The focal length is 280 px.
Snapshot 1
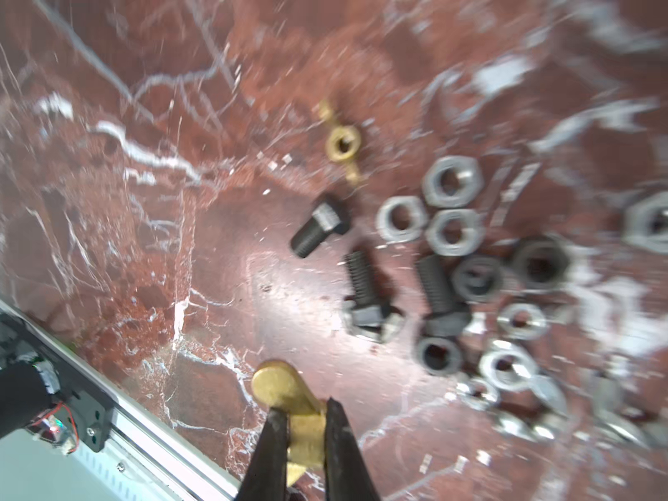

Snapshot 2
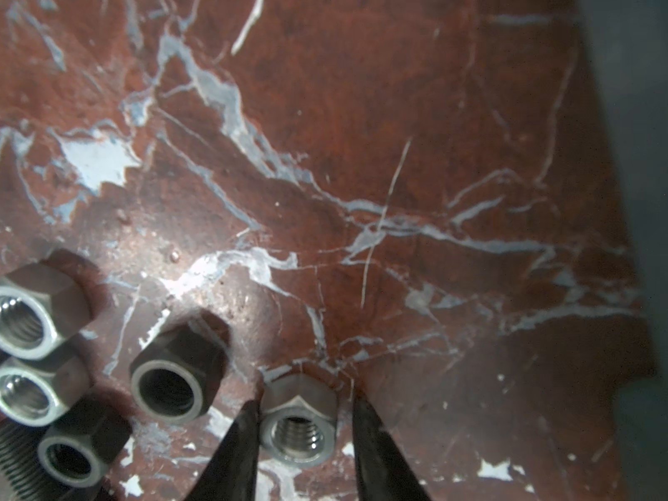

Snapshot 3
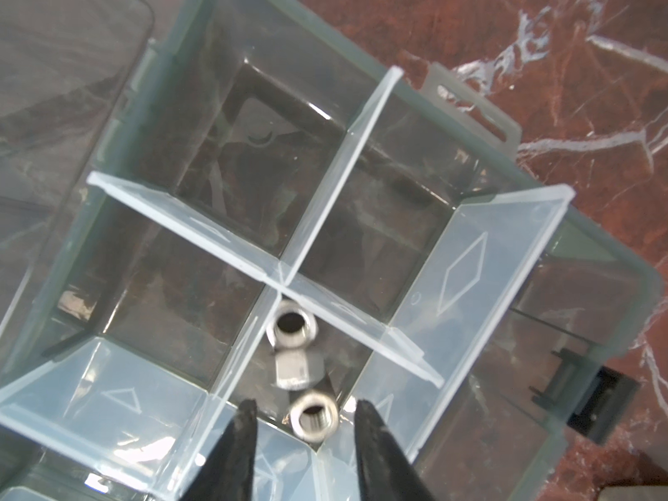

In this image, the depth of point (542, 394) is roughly 13 cm.
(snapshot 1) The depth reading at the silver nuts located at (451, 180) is 16 cm.
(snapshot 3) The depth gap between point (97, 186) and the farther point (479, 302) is 3 cm.
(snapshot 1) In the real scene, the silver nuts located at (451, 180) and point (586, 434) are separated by 15 cm, point to point.
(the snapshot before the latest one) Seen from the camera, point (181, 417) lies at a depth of 8 cm.
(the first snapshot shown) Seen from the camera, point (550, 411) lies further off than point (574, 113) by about 2 cm.
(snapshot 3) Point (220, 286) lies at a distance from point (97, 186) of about 7 cm.
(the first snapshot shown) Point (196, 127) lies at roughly 20 cm from the camera.
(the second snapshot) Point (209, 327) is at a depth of 9 cm.
